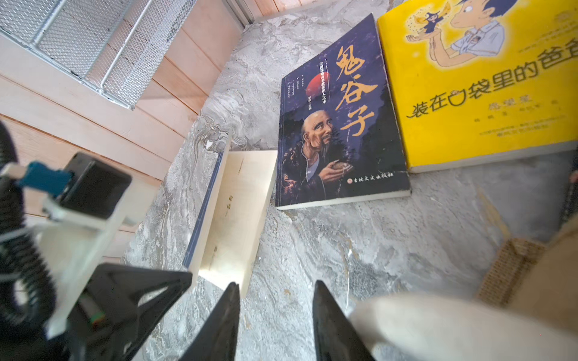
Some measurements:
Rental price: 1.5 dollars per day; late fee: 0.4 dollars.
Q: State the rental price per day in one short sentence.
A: The rental price is 1.5 dollars per day.
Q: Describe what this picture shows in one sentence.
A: A gripper camera looks at a grey marbled surface holding a dark blue book and a yellow book with Chinese titles, beside a cream item and a wood-plank surface.
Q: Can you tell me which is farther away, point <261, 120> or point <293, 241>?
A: point <261, 120>
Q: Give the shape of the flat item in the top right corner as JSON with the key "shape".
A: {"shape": "rectangle"}
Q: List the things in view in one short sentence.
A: There is a dark blue book, a yellow book, an open cream item with a blue edge, a metal mesh rack and black gripper parts.
